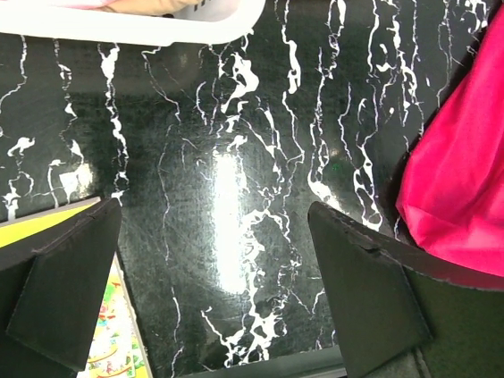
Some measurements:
What is the forward (approach-axis) distance from the jaw tips to the red cloth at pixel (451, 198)?
0.144 m
What is the forward (approach-axis) distance from the jaw tips to the white basket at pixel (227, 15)?
0.146 m
The red cloth - right of the hand or not?
Yep
pointing line of jaws within 0.03 m of the white basket
Yep
